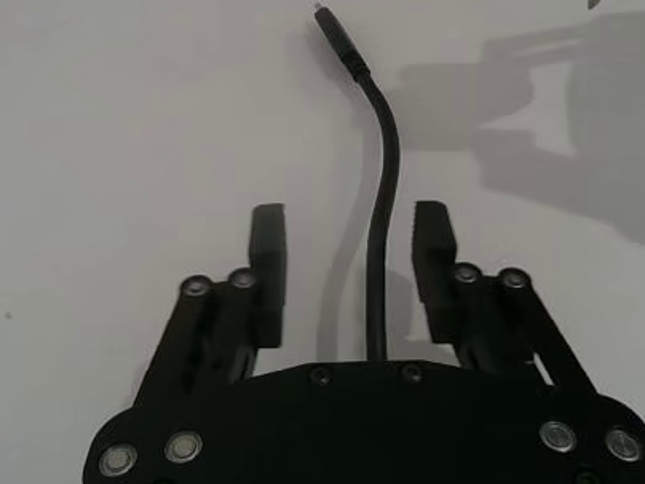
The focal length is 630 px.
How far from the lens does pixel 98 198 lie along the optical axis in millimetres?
237

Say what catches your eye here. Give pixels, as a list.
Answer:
- data cable (380, 194)

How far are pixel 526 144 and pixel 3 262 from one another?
19.1 centimetres

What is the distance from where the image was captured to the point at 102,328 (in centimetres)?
21.1

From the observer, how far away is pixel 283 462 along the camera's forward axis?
0.104 m

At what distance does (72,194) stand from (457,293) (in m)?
0.159

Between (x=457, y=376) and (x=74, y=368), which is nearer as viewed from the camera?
(x=457, y=376)

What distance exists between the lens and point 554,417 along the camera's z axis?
4.29 inches

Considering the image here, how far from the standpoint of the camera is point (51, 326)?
0.215 metres

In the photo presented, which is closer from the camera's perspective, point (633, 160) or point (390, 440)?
point (390, 440)

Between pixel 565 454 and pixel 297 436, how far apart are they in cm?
4.4

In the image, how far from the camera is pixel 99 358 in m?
0.207

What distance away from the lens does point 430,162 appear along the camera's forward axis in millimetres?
220

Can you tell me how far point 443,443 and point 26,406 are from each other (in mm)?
154

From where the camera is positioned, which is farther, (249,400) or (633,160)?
(633,160)

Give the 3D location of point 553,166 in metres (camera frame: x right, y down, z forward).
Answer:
(0.078, -0.026, 0.210)

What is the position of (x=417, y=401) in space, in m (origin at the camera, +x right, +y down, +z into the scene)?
(0.016, 0.028, 0.111)

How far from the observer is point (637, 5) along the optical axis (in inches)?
9.41
